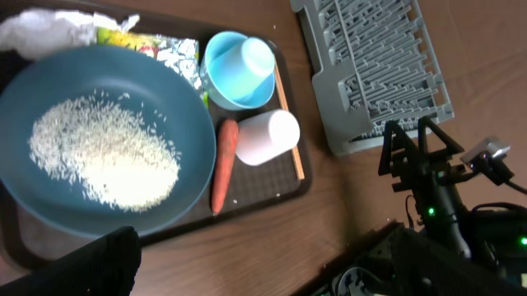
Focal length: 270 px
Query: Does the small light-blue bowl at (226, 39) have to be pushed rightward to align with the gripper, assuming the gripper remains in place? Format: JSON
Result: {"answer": true}
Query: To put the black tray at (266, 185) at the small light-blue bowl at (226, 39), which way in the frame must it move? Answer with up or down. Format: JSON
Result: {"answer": "up"}
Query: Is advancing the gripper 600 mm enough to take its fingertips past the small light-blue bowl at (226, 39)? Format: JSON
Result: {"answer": true}
